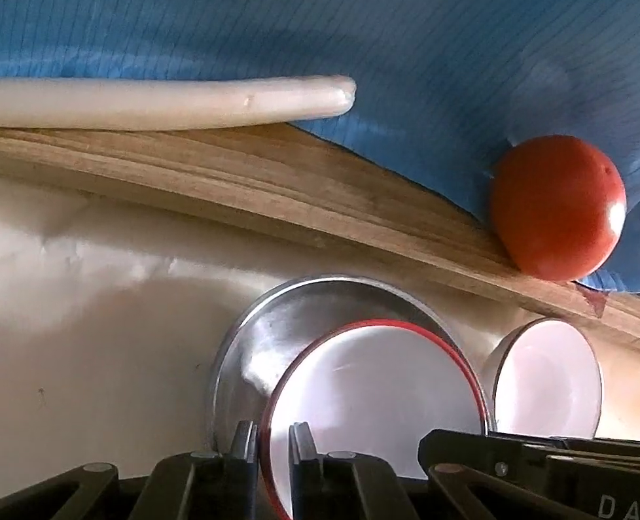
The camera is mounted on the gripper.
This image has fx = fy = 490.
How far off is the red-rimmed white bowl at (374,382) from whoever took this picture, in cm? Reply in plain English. Relative to the camera, the red-rimmed white bowl at (374,382) sits at a depth of 17.6 cm.
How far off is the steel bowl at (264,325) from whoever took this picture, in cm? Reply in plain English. Relative to the camera, the steel bowl at (264,325) sits at a depth of 18.2 cm.
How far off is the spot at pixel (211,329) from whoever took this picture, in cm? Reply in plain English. Relative to the camera, the spot at pixel (211,329) sits at a depth of 21.8 cm.
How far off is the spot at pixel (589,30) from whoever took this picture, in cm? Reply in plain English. Relative to the camera, the spot at pixel (589,30) sits at a depth of 17.3 cm.
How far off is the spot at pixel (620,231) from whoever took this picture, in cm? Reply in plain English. Relative to the camera, the spot at pixel (620,231) sits at a depth of 20.4 cm.
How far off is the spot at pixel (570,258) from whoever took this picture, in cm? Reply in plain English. Relative to the camera, the spot at pixel (570,258) sits at a depth of 20.6 cm.
